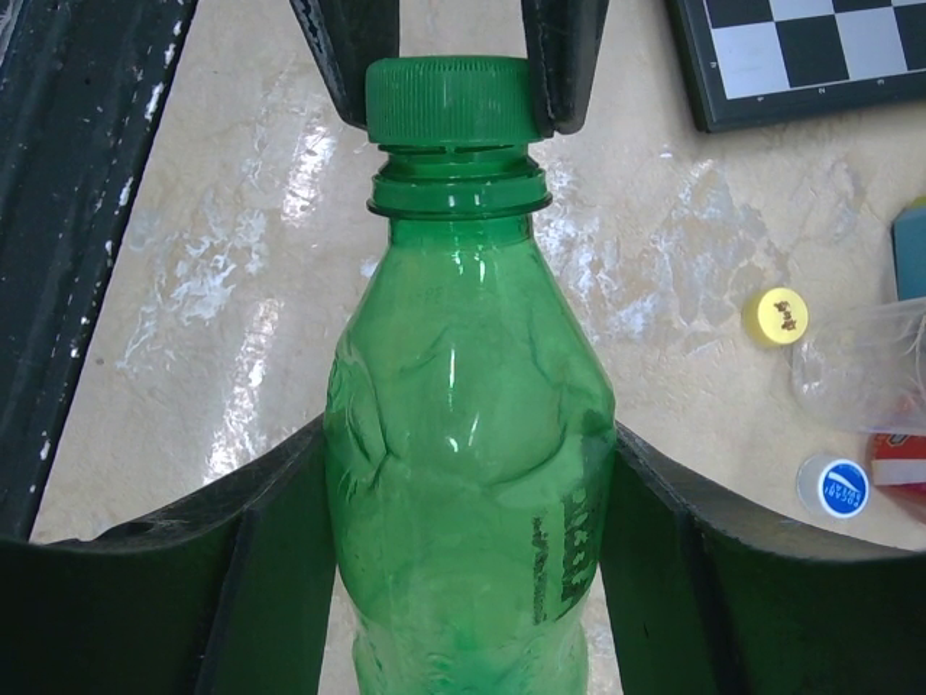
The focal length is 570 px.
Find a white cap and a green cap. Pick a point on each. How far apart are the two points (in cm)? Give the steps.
White cap: pixel (834, 488), depth ≈ 27.9 cm
Green cap: pixel (436, 100), depth ≈ 8.3 cm
Offset across the image ≈ 21.1 cm
Depth offset = 27.9 − 8.3 = 19.6 cm
Total distance = √(offset across the image² + depth offset²) = √(21.1² + 19.6²) = 28.8 cm
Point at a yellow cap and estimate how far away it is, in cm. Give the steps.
Pixel: (776, 317)
Opposite edges: (743, 324), (807, 311)
Size in pixels = √((807 − 743)² + (324 − 311)²) = 65 px
Physical size ≈ 3.2 cm
Distance = focal length × physical size ÷ size in pixels = 570 × 3.2 ÷ 65 = 28.1 cm
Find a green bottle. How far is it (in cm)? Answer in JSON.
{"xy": [470, 409], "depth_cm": 9.4}
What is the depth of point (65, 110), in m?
0.24
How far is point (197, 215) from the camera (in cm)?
25.4
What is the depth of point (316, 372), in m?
0.26
